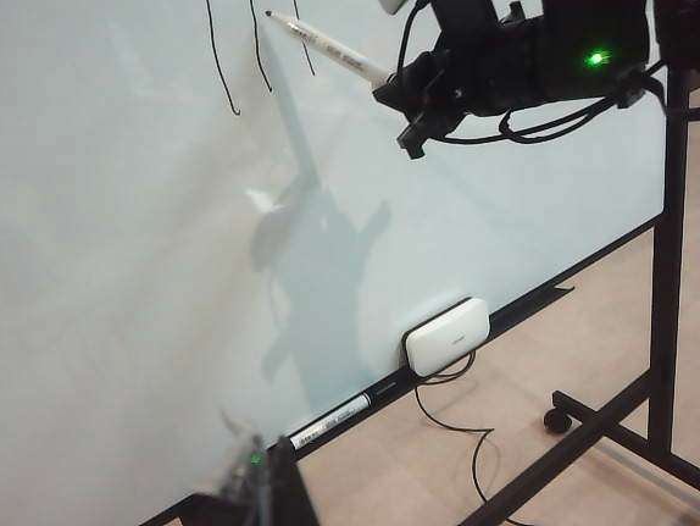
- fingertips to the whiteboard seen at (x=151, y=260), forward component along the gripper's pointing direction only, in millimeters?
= 369
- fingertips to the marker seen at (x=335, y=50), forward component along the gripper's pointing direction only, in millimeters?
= 435
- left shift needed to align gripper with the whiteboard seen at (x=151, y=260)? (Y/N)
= Y
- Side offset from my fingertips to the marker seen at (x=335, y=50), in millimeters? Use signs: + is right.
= 19
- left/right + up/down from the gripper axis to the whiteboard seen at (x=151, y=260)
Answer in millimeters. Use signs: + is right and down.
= -150, 189
